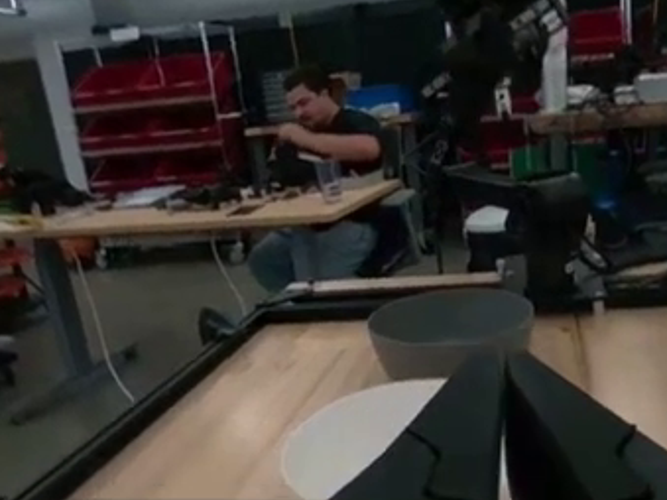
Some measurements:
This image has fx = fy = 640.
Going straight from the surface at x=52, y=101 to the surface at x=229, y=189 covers 3.03 metres.
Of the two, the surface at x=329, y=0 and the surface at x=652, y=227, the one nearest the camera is the surface at x=652, y=227.
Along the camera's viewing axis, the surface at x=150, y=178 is 5.22 metres out.
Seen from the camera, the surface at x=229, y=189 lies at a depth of 2.81 metres.
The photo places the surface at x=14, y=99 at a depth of 5.11 metres.
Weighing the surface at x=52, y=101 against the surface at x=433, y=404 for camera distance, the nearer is the surface at x=433, y=404.
